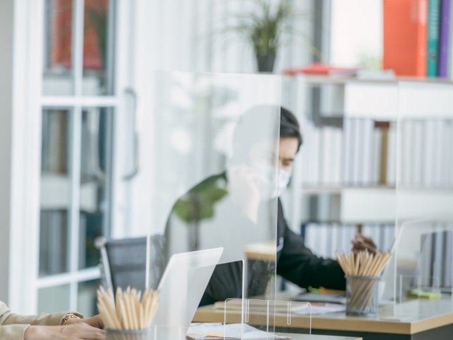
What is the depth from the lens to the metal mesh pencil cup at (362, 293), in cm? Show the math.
Edges: (362, 276), (363, 316)
True size parallel to the image plane ≈ 10.2 cm
Size in pixels = √((363 - 362)² + (316 - 276)²) = 40 px
Focal length ≈ 1980 px
Depth = focal length · true size / size in pixels = 1980 · 10.2 / 40 = 504.9 cm
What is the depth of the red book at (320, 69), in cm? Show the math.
Edges: (285, 70), (358, 70)
True size parallel to the image plane ≈ 23.9 cm
Size in pixels = 358 - 285 = 73 px
Depth = focal length · true size / size in pixels = 1980 · 23.9 / 73 = 648.2 cm
